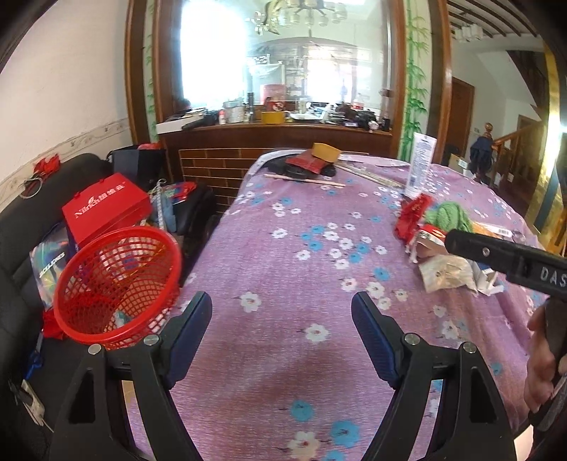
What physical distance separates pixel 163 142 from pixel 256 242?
1090mm

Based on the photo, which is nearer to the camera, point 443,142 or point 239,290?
point 239,290

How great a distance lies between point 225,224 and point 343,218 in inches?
7.96

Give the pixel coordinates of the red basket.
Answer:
(117, 284)

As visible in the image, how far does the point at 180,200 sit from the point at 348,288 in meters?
0.889

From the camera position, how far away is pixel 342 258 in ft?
0.952

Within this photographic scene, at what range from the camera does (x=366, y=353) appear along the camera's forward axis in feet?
0.584

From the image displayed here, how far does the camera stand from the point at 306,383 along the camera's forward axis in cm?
15.7

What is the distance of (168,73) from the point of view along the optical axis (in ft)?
2.838

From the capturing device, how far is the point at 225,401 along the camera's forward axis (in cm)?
13.7

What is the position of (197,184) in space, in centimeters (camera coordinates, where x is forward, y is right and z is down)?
(100.8, -42.2, -25.8)

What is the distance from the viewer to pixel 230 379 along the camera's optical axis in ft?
0.512

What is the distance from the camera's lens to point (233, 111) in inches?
35.54

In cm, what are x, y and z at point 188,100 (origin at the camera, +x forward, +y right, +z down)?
(105.4, -57.1, -82.6)

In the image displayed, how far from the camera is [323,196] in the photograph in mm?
441

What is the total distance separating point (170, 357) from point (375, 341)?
8.1cm

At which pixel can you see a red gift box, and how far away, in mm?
(106, 209), 616 mm

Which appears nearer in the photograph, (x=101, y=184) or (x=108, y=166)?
(x=101, y=184)

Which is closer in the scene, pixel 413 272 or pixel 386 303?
pixel 386 303
